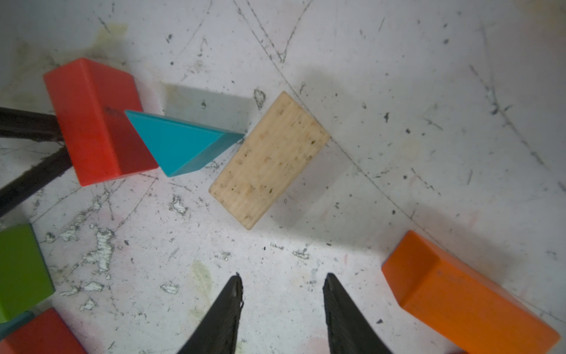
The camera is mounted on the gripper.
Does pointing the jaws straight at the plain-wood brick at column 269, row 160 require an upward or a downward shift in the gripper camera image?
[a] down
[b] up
b

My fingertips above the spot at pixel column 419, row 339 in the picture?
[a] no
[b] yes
b

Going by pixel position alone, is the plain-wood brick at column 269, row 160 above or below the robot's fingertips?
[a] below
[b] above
b

